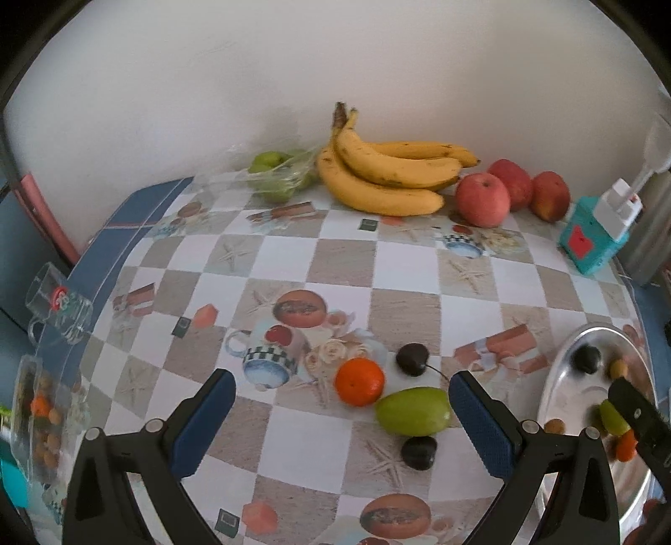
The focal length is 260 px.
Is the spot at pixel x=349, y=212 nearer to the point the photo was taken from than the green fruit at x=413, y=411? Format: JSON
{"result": false}
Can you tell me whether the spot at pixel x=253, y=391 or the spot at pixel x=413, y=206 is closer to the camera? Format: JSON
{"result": "spot at pixel x=253, y=391"}
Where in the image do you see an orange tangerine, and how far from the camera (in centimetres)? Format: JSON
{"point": [360, 382], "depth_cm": 17.2}
